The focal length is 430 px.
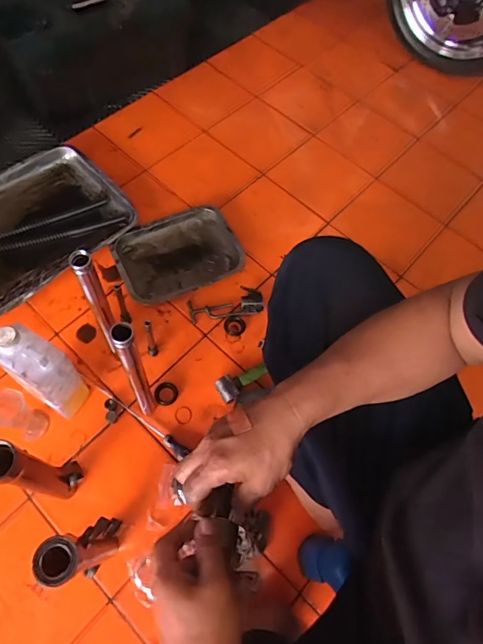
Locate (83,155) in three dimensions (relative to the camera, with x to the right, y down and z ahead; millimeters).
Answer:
(-360, -380, 952)

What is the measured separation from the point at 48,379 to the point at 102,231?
0.418 metres

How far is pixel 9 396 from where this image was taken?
647 millimetres

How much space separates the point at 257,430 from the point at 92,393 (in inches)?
18.24

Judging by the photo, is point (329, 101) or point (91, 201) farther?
point (329, 101)

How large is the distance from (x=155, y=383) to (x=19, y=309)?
0.295 metres

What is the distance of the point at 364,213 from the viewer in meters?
1.006

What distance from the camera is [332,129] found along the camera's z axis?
1.160 meters

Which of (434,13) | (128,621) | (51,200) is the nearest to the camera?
(128,621)

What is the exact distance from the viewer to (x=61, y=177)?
37.85 inches

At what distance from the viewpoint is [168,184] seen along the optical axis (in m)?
0.989

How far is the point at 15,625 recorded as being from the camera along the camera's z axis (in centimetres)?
61.9

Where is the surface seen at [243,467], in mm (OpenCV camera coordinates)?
(1, 127, 382)

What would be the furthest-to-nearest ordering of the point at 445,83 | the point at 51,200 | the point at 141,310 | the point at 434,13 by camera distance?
the point at 445,83 → the point at 434,13 → the point at 51,200 → the point at 141,310

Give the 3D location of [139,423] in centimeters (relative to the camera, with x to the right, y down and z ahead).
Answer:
(-17.9, 17.6, 74.8)

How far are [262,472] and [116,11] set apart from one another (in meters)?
1.133

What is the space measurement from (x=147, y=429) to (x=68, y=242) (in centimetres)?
42.2

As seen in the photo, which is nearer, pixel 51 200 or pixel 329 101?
pixel 51 200

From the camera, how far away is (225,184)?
3.337 feet

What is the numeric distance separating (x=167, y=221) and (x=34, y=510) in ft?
1.936

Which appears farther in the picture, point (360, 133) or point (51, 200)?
point (360, 133)

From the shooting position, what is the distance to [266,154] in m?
1.386

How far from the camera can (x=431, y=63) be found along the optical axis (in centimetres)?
128.2
